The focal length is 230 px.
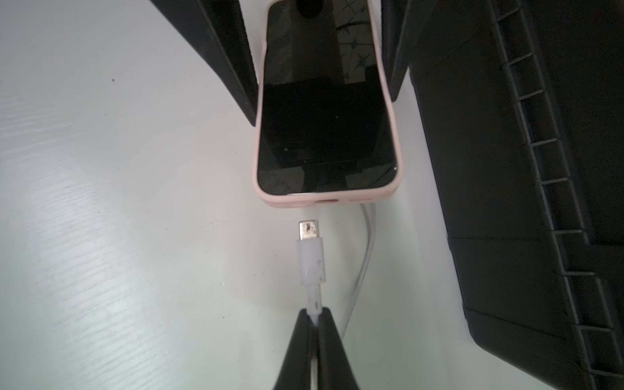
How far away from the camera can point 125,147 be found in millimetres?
165

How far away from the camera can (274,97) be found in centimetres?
10.6

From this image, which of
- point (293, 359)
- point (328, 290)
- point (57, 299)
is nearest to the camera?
point (293, 359)

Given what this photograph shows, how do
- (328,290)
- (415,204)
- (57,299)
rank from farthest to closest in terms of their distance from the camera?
(415,204), (328,290), (57,299)

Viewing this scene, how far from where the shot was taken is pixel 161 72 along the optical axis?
0.589 feet

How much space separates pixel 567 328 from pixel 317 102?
0.231 metres

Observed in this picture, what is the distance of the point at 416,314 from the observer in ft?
0.776

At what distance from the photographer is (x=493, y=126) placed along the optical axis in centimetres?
19.2

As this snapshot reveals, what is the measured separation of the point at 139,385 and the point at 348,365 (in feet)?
0.534

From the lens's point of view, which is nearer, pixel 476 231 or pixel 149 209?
pixel 149 209

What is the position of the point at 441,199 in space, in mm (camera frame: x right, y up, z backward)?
(146, -4, -259)

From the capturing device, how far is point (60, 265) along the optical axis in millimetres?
144

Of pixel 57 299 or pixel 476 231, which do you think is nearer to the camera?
pixel 57 299

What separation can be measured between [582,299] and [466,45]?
0.200m

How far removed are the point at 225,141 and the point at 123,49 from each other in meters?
0.095

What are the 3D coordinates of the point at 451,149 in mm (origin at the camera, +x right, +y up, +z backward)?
(144, 44, -236)

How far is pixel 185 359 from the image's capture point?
161 mm

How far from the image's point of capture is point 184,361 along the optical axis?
0.526 feet

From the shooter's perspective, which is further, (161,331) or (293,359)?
(161,331)

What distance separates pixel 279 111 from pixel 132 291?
0.498 feet

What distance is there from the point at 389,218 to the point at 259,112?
18.0cm

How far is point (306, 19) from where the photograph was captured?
0.368ft

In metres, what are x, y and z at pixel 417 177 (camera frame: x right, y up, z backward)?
(0.122, 0.019, -0.264)
